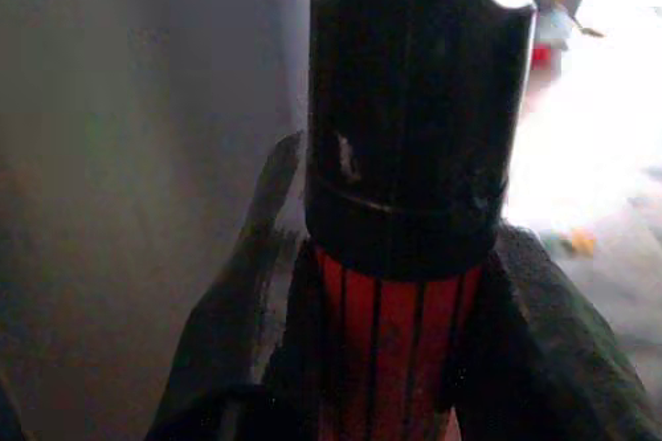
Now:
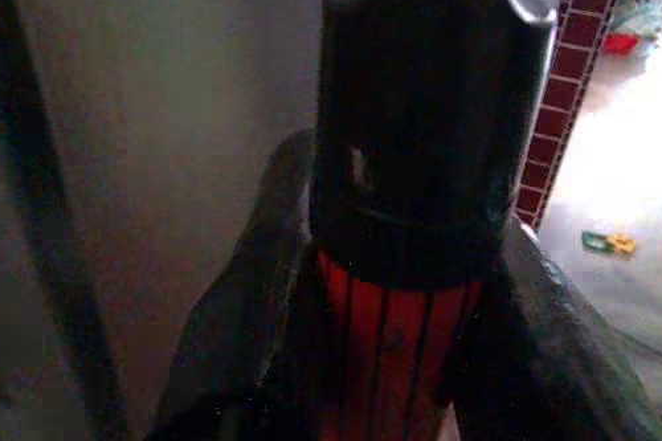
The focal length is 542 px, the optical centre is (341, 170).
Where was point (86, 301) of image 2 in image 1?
[17, 426]
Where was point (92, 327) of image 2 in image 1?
out of view
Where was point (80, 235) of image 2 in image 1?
out of view
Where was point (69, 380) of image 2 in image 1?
out of view
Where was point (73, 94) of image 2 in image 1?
out of view
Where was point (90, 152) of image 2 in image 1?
out of view
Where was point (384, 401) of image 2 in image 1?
on the gripper
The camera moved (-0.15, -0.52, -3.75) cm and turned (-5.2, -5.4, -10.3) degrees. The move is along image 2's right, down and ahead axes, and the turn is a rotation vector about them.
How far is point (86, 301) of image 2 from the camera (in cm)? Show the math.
In image 1: (17, 426)
Lens distortion: small
With the camera's turn undone = (17, 426) rotated by (5.2, 5.4, 10.3) degrees = (59, 305)
Disparity in x = 59 − 86 = -27 px
Pixels from centre = 59 − 341 = -282 px
Depth = (focal length × move right − pixels from centre × move ahead) ÷ disparity = (542 × (-0.15) − (-282) × (-3.75)) ÷ (-27) = (-81.3 − 1057.5) ÷ (-27) = -1138.8 ÷ (-27) = 42.2 cm
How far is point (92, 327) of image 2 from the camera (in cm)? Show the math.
In image 1: out of view, so can't triangulate
Depth by eye ≈ 44.5 cm
